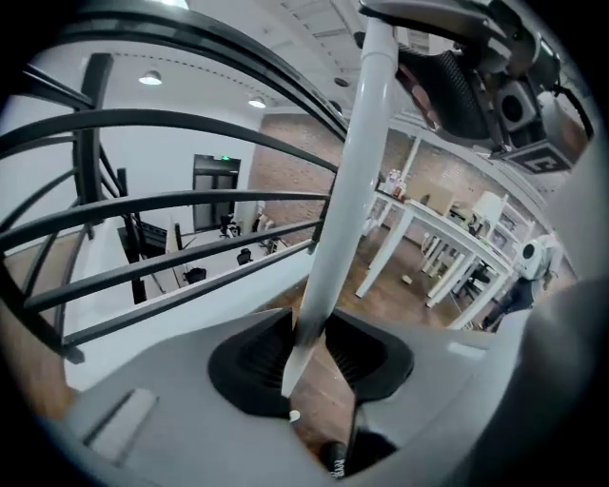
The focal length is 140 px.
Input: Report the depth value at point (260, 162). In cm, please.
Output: Roughly 557cm.
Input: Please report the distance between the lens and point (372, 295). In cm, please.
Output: Roughly 109cm.
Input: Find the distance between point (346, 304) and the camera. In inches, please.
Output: Roughly 37in.
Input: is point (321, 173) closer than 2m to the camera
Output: No.
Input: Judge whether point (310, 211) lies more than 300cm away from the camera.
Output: Yes.
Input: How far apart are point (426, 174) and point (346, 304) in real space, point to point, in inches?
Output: Roughly 145in.
